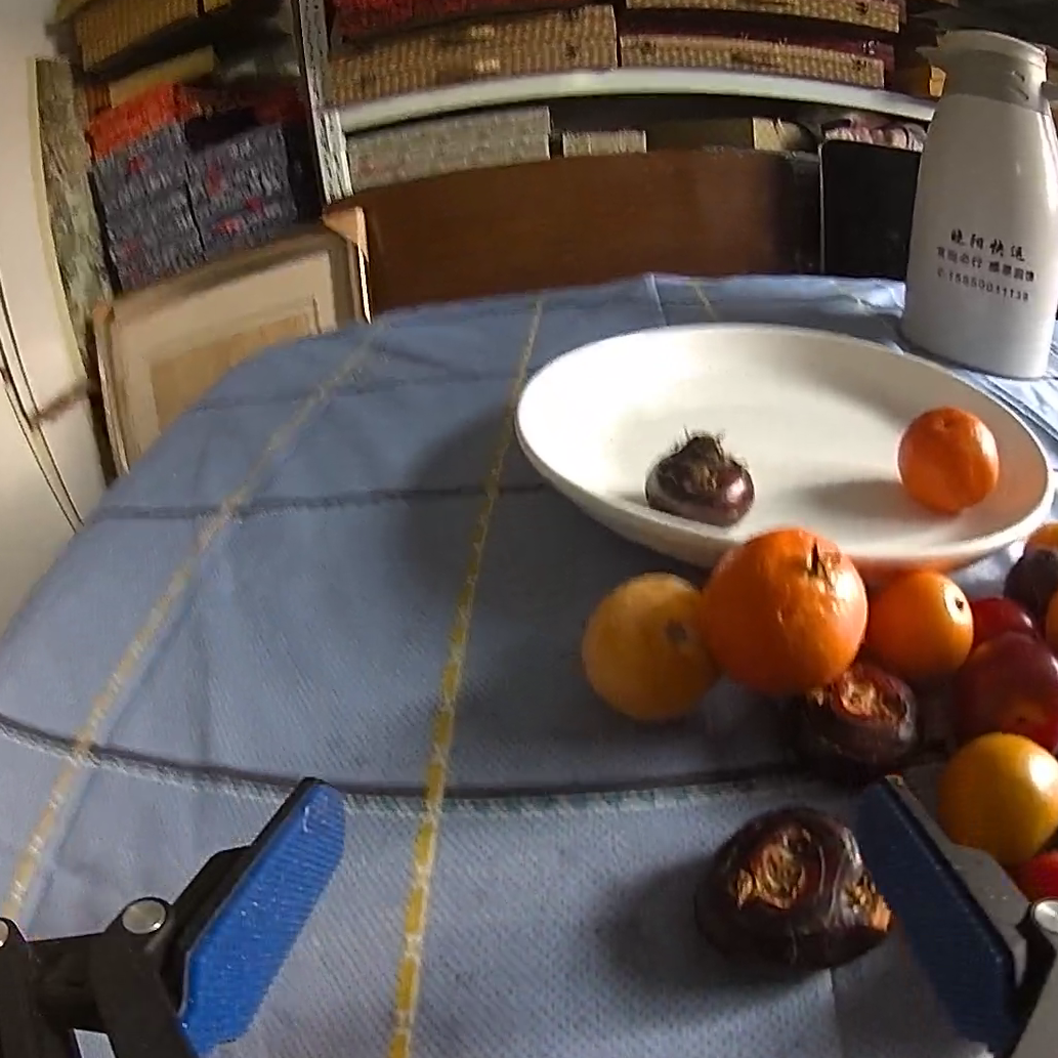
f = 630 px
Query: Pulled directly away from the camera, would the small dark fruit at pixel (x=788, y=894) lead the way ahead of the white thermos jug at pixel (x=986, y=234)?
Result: No.
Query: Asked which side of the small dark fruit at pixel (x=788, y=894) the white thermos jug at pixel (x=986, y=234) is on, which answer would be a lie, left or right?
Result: Left.
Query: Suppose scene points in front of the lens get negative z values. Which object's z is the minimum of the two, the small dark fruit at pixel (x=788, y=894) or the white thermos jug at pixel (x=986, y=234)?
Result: The white thermos jug.
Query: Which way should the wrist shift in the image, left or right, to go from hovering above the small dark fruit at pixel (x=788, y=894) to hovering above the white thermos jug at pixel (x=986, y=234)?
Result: Right.
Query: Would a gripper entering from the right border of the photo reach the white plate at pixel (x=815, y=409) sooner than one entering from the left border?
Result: Yes.
